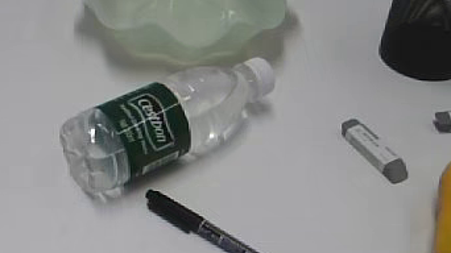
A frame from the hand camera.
**Question:** Can you estimate how wide the bottle actually is? Reply in plain English.
**Answer:** The bottle: about 5.4 cm.

**Question:** Distance of the bottle from the lens? Reply in plain English.
**Answer:** Roughly 44.6 cm.

**Question:** How long is the bottle please? Reply in plain English.
**Answer:** Best guess, 17.4 cm.

